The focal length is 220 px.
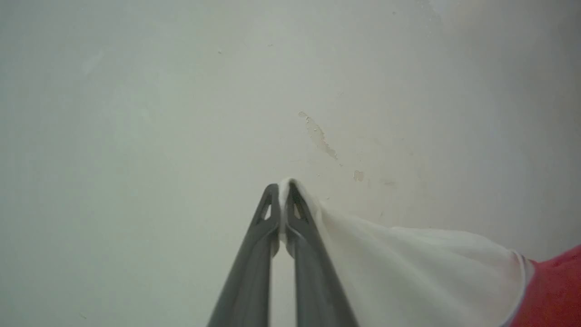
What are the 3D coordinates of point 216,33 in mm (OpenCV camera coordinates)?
(-108, -188, 331)

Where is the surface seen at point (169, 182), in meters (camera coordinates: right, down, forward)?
(-0.139, 0.029, 0.260)

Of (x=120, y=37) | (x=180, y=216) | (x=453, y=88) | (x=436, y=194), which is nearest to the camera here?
(x=180, y=216)

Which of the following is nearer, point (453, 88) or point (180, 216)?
point (180, 216)

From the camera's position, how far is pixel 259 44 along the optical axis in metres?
0.347

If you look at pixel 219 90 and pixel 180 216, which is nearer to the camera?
pixel 180 216

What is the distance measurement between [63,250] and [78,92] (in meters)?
0.184

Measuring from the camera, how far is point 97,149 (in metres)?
0.252

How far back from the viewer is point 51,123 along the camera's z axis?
9.76 inches

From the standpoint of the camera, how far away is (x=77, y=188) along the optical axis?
237mm

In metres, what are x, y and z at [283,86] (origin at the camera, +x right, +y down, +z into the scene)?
(-0.008, -0.108, 0.338)

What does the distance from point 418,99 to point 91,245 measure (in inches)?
20.37

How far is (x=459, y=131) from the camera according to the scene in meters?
0.399

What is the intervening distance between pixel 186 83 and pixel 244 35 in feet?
0.401

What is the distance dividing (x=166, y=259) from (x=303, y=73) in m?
0.313

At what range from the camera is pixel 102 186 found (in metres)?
0.243

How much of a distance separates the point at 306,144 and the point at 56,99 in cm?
31.9

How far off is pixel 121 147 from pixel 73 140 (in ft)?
0.180

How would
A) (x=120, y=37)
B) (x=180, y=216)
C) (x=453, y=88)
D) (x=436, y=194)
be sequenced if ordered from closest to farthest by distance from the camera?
(x=180, y=216), (x=120, y=37), (x=436, y=194), (x=453, y=88)

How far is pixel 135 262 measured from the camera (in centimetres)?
23.0

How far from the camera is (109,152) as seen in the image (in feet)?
0.833

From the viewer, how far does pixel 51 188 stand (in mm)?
232
